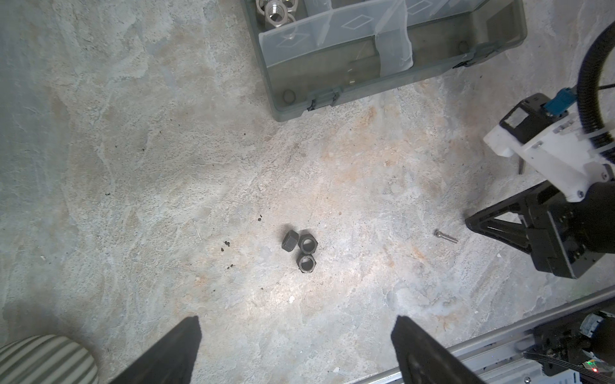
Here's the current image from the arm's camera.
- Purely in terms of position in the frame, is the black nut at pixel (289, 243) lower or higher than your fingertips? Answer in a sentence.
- In the frame, the black nut at pixel (289, 243) appears higher than the fingertips.
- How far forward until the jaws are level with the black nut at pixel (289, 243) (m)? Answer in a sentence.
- The remaining forward travel before the fingers are even with the black nut at pixel (289, 243) is 0.139 metres.
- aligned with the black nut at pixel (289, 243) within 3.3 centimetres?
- No.
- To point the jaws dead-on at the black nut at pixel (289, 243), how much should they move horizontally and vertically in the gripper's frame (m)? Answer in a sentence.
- To line the gripper up with the black nut at pixel (289, 243) in its own frame, it should move 0.007 metres left and 0.061 metres down.
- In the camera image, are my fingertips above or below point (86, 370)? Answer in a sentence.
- In the camera image, the fingertips are above point (86, 370).
